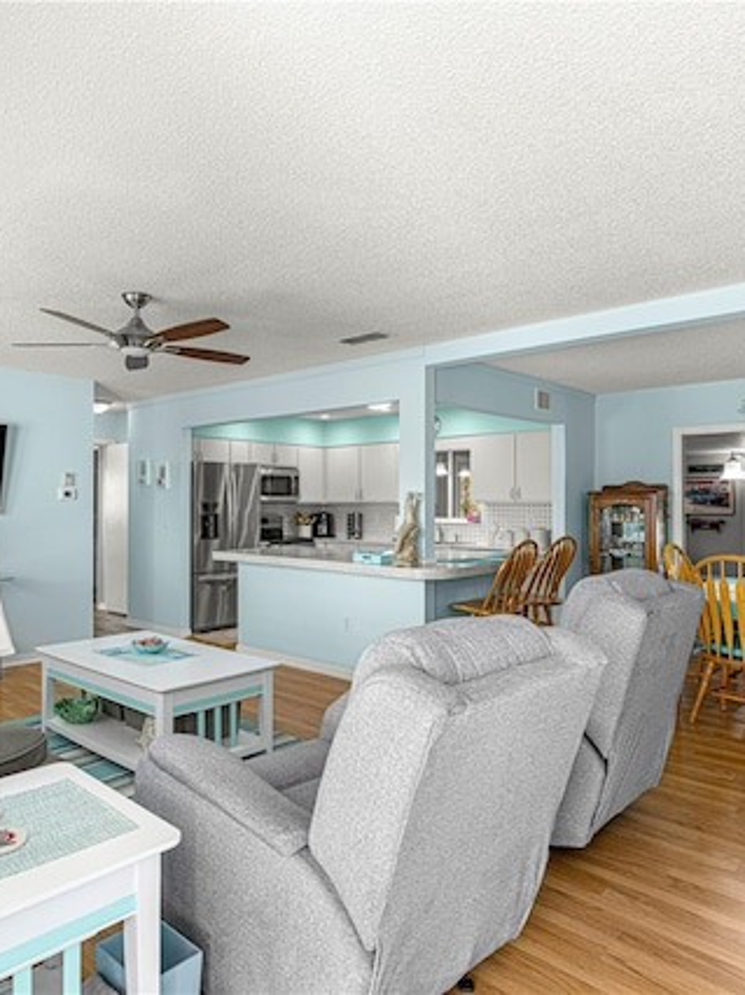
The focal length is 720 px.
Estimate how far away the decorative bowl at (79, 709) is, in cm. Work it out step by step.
Edge pixels: (54, 713), (99, 704)
True span ~ 25.4 cm
Span in the image = sqrt((99 - 54)**2 + (713 - 704)**2) = 46 px
Distance = focal length * true span / span in the image = 720 * 25.4 / 46 = 397.6 cm
